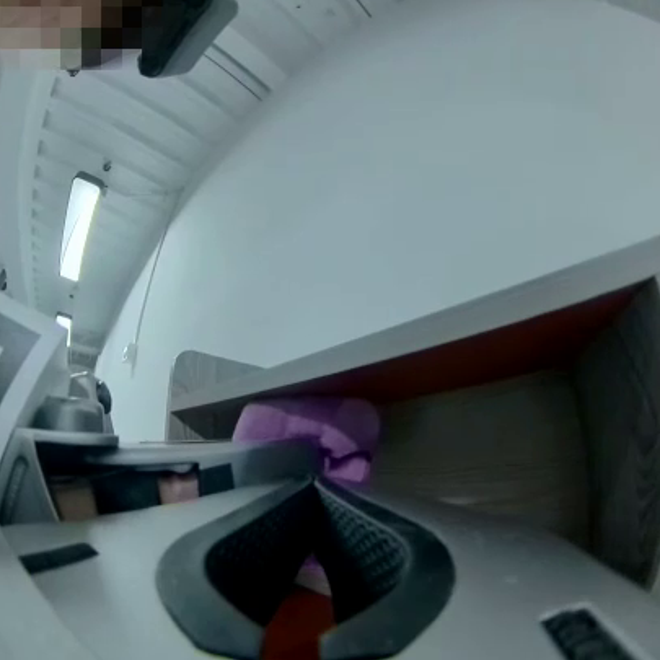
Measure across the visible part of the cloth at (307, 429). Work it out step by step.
Actual size ≈ 8.2 cm
Opposite edges: (241, 412), (376, 447)
Size in the image = √((376 − 241)² + (447 − 412)²) = 139 px
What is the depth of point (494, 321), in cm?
6.5
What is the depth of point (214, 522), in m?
0.063
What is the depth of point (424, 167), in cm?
24.6
